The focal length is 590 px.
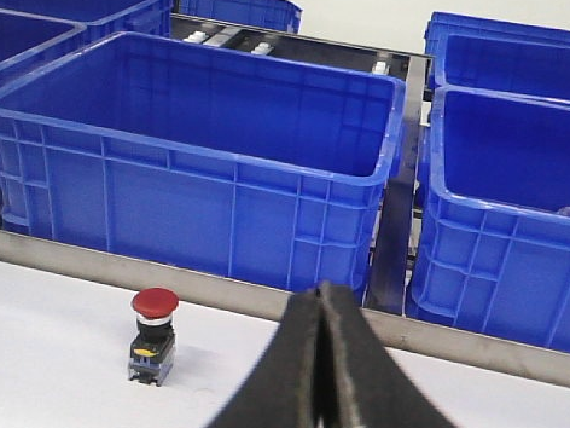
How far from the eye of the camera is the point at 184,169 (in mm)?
590

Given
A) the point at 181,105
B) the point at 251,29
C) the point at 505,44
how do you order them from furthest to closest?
1. the point at 251,29
2. the point at 505,44
3. the point at 181,105

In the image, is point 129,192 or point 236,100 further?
point 236,100

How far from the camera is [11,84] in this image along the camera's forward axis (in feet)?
2.181

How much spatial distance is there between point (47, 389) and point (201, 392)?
12.5 cm

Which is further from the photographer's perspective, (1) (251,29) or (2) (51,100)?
(1) (251,29)

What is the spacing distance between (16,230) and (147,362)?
26.9 centimetres

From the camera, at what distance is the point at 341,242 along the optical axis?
1.936 feet

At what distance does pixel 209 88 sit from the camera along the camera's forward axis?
2.839ft

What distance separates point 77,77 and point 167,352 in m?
0.410

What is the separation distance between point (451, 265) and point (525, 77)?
62.1 cm

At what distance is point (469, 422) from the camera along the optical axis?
533mm

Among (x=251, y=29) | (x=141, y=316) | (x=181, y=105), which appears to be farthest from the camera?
(x=251, y=29)

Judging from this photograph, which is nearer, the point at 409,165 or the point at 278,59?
the point at 278,59

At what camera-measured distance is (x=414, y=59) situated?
1.374m

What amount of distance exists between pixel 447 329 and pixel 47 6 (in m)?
1.030

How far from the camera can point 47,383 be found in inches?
20.62

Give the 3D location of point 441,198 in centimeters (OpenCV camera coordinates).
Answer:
(14.3, -1.4, 53.8)

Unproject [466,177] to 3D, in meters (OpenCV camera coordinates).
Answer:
(0.259, -0.052, 0.837)

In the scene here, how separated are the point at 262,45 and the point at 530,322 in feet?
3.458

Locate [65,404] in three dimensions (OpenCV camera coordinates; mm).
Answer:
(-176, 152, 504)

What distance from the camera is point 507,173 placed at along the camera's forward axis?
819 mm

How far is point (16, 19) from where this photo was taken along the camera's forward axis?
2.920ft
